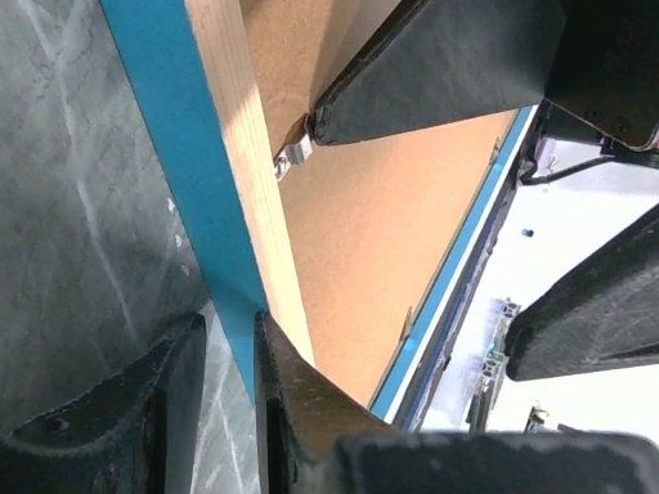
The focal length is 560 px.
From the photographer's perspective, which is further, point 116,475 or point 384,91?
point 384,91

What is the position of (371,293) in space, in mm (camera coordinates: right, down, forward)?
(18, 22, 266)

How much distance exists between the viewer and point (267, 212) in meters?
0.133

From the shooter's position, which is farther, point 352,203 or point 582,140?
point 582,140

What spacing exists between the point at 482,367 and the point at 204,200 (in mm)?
885

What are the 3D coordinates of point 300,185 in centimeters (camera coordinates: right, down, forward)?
(-0.9, -1.9, 17.2)

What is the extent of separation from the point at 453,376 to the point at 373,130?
52.3 centimetres

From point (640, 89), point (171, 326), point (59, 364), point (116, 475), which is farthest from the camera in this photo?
point (640, 89)

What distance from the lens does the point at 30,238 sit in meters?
0.094

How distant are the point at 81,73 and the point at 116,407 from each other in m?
0.059

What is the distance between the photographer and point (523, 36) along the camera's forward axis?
16.8 cm

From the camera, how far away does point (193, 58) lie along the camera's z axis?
0.098 metres

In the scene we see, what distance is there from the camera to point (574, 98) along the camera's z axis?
0.591 ft

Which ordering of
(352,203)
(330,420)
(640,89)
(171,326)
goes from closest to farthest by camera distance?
(330,420)
(171,326)
(640,89)
(352,203)

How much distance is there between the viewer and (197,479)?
0.571 feet

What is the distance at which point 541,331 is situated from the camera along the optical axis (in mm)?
91

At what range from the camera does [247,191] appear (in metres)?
0.122

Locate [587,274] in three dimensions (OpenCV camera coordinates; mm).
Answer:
(38, 4, 90)

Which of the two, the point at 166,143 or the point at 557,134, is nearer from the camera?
the point at 166,143

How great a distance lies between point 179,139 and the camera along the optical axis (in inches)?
4.45

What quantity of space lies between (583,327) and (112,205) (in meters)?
0.088

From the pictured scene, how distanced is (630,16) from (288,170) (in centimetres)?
9.8

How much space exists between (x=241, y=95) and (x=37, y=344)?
0.064 meters
